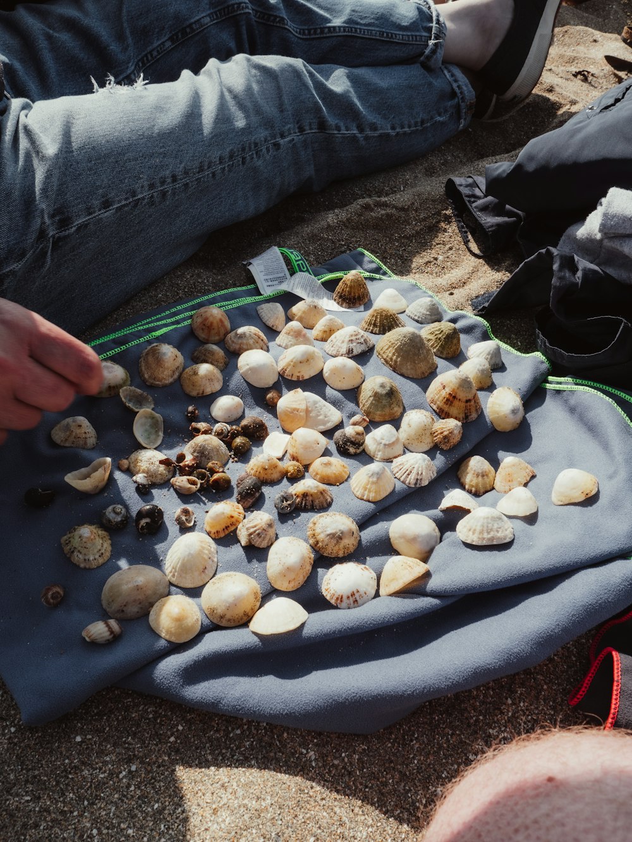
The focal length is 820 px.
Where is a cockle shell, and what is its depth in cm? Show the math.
Pixel: (133, 591)
Opposite edges: (103, 606), (165, 576)
Size in pixels = sqrt((165 - 103)^2 + (606 - 576)^2) = 69 px
Actual size ≈ 4.3 cm
Depth = focal length * actual size / size in pixels = 820 * 4.3 / 69 = 51.1 cm
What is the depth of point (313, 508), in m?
0.559
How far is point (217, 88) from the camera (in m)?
0.683
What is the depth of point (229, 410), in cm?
60.5
